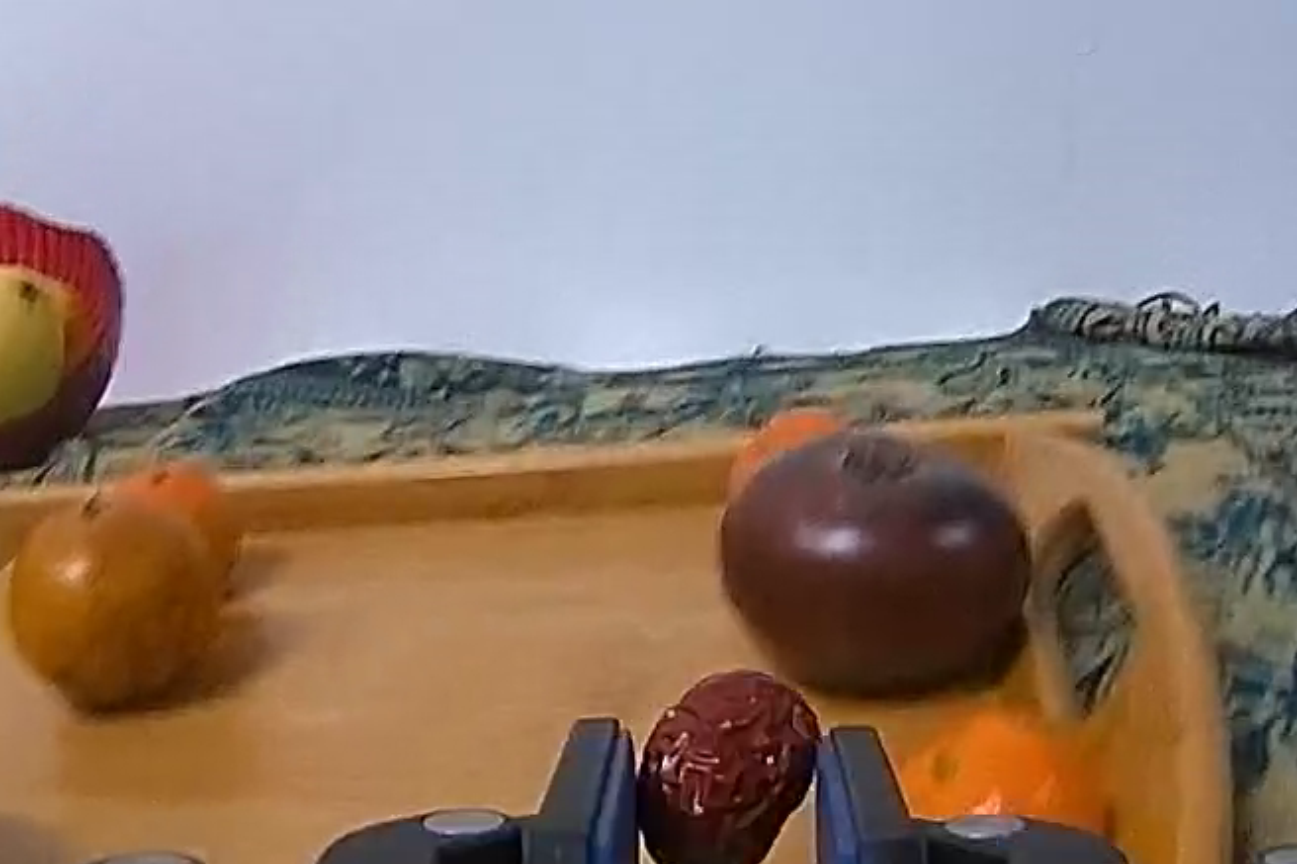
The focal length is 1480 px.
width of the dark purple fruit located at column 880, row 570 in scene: 63 millimetres
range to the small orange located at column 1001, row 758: 216 millimetres
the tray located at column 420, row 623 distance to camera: 359 millimetres
